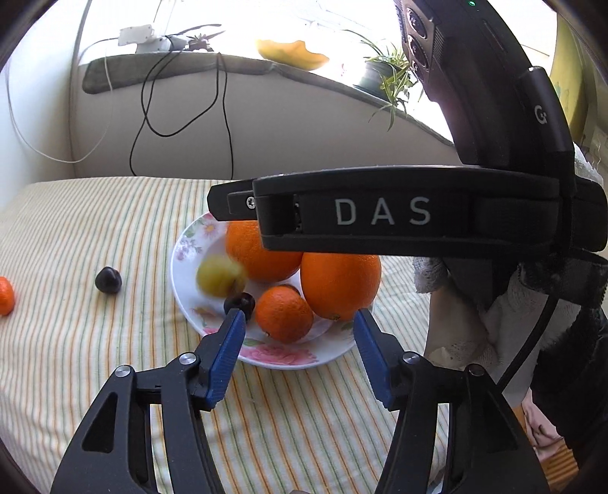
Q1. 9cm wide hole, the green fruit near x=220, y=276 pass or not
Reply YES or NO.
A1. YES

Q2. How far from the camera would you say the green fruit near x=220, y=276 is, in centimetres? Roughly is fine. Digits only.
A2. 17

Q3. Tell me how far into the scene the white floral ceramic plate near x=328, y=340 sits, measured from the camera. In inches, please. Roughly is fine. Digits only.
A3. 7

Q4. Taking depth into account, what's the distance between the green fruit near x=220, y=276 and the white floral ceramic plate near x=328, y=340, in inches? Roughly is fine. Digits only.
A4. 4

